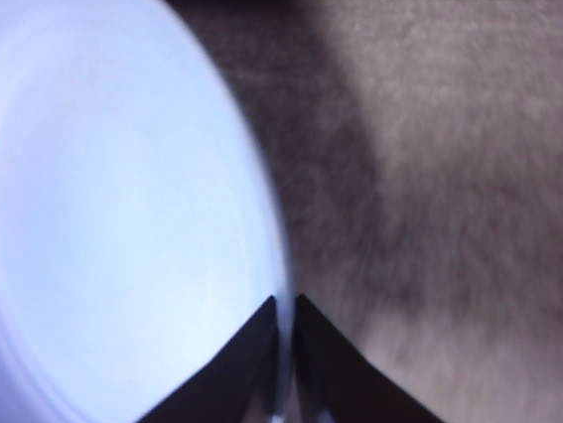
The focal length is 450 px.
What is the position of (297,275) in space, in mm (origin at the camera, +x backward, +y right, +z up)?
(-139, 5, -20)

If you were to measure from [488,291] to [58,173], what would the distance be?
0.150 metres

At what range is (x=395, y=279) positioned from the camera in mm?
125

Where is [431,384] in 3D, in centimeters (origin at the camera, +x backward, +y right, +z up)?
(-12.4, 4.1, -4.7)

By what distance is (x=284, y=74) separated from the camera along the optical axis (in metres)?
0.133

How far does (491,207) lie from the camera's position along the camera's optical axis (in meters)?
0.111

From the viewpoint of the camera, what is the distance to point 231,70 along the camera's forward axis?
0.142m

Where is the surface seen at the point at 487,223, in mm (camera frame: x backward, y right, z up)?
(-112, 51, -3)

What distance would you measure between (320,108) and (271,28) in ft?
0.096

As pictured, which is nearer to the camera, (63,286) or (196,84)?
(196,84)

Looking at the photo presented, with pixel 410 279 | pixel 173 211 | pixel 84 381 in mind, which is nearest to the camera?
pixel 410 279

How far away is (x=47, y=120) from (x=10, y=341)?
0.095 m

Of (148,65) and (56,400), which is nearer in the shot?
(148,65)

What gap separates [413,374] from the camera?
126mm

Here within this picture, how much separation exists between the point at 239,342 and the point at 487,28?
0.092 m

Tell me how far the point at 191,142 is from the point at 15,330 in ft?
0.398

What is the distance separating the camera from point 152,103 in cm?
14.3

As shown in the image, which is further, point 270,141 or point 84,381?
point 84,381

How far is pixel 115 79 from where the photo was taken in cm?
14.8

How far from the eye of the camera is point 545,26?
0.100 meters

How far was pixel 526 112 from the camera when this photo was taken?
0.104 metres

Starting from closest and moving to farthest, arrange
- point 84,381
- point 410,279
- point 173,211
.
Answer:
point 410,279 < point 173,211 < point 84,381
